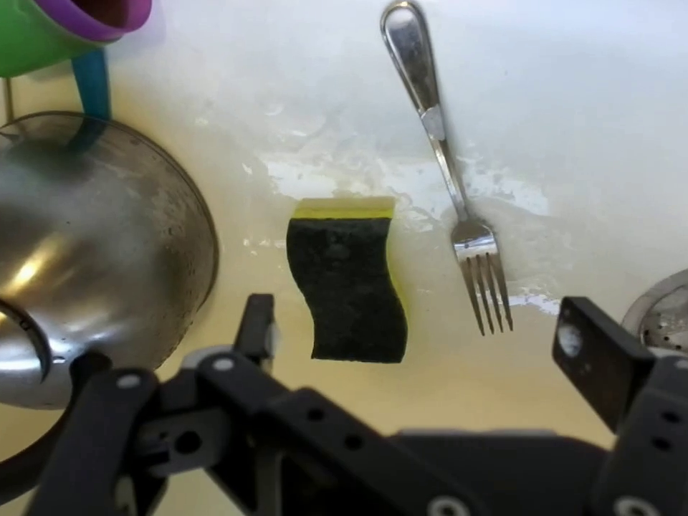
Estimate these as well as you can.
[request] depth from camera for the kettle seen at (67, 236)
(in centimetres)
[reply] 28.9 cm
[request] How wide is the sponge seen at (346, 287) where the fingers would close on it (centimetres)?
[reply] 6.5 cm
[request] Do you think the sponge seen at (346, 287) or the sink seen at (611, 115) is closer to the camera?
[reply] the sink
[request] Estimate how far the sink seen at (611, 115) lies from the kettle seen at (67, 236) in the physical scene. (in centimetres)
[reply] 30.8 cm
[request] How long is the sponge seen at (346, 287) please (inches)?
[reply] 4.8 in
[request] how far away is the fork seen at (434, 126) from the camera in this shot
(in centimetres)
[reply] 31.1 cm
